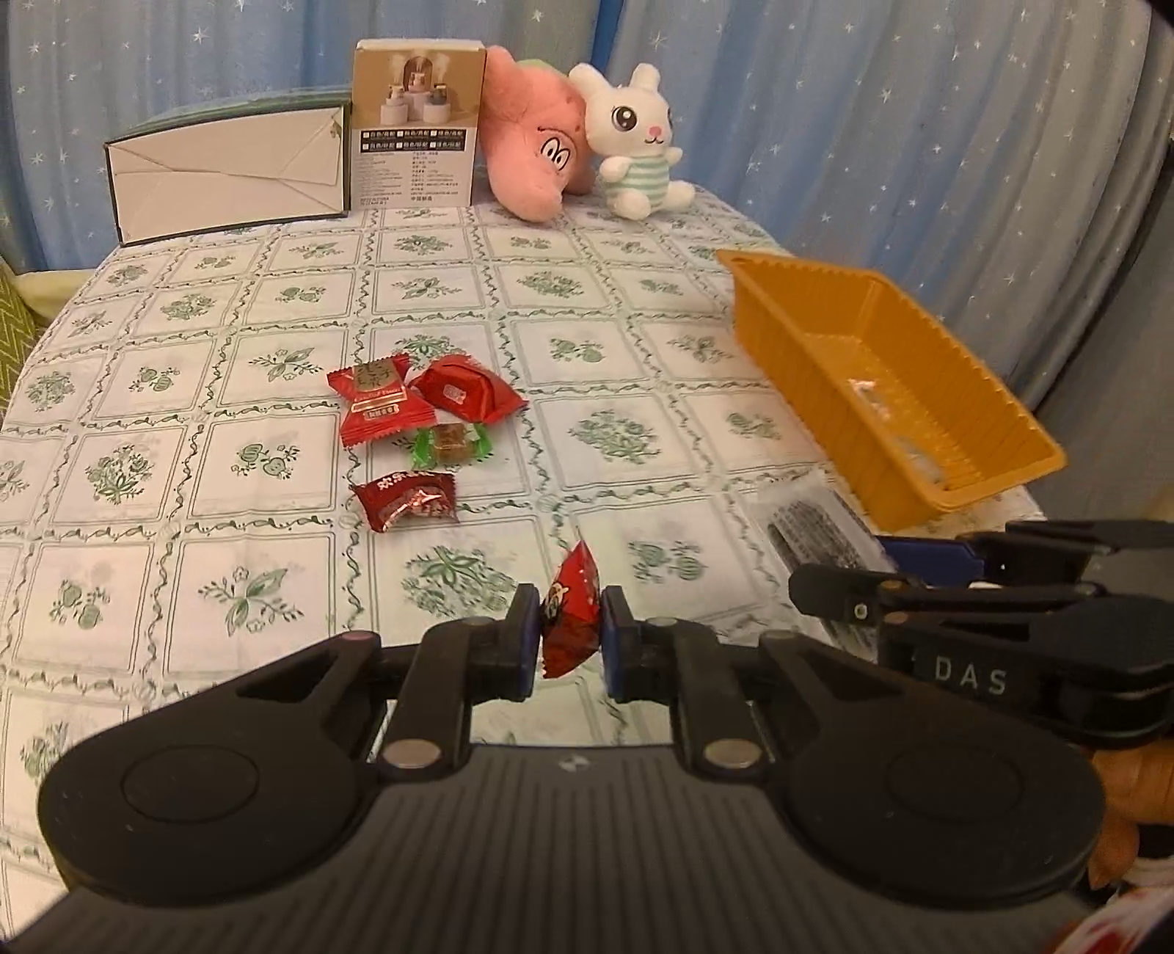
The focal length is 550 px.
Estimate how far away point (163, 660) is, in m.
0.178
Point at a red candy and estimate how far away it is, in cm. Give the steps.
Position in the image: (454, 382)
Endpoints: (429, 366), (505, 417)
Span in pixels = sqrt((505 - 429)^2 + (417 - 366)^2) = 92 px
Real span: about 5.2 cm
Distance = focal length * real span / span in pixels = 550 * 5.2 / 92 = 31.1 cm
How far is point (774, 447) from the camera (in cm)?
33.9
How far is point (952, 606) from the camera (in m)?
0.112
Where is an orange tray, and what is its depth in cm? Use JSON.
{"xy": [923, 432], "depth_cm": 39.0}
